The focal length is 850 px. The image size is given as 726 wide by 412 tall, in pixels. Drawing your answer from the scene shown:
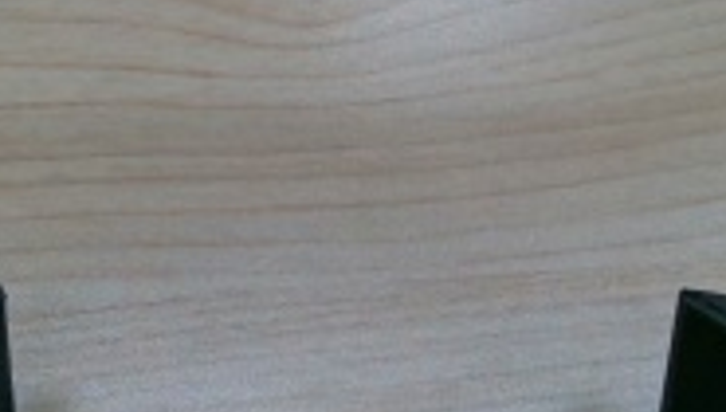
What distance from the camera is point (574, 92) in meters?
0.14

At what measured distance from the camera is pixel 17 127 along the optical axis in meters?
0.12

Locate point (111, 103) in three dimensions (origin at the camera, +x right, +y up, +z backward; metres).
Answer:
(-0.039, 0.016, -0.129)

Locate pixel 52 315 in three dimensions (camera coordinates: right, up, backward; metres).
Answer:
(-0.041, -0.014, -0.108)

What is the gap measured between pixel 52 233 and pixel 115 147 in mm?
17

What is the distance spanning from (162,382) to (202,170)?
0.110 ft

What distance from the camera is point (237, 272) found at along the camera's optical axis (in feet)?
0.38

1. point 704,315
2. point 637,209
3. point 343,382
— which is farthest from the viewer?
point 637,209

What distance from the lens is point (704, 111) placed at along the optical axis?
5.50 inches

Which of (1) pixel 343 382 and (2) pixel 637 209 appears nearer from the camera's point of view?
(1) pixel 343 382

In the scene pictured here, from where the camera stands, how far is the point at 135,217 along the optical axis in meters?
0.12

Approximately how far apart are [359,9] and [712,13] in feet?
0.19

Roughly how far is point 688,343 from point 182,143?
74mm

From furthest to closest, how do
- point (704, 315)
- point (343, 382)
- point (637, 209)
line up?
point (637, 209) → point (343, 382) → point (704, 315)

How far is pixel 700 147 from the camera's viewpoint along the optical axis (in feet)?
0.45

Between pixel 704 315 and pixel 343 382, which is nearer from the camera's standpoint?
pixel 704 315

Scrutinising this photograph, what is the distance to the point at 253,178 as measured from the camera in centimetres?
12.4

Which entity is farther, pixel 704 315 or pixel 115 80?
pixel 115 80

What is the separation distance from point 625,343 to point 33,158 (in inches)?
3.42

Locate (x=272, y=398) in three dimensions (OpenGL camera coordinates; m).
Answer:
(-0.012, -0.024, -0.105)

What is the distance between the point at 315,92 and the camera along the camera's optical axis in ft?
0.44

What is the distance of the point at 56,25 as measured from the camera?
13.7cm
